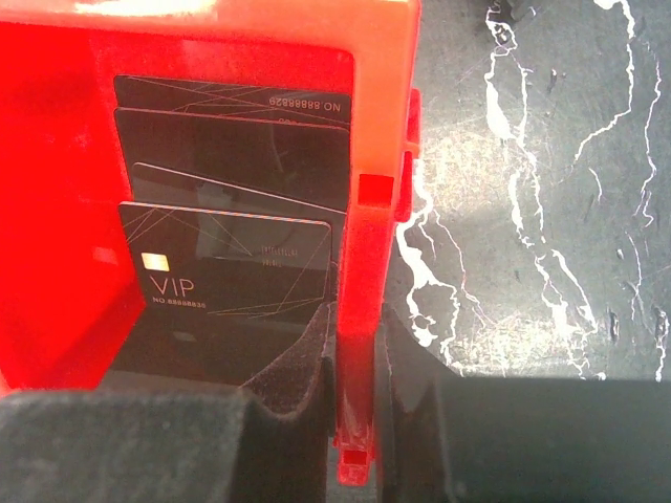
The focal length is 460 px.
* **deeper object, the spot at pixel [145, 166] vs the spot at pixel [626, 346]:** the spot at pixel [626, 346]
* **the spot at pixel [546, 363] distance to camera:** 209 mm
* **the spot at pixel [394, 148] camera depth:** 85 mm
* **Euclidean the spot at pixel [546, 363]–the spot at pixel [498, 126]:** 114 mm
* **the spot at pixel [337, 91] distance from viewpoint:** 155 mm
* **depth to the spot at pixel [498, 126]:** 206 mm
* **the spot at pixel [604, 348] depth from viewpoint:** 206 mm
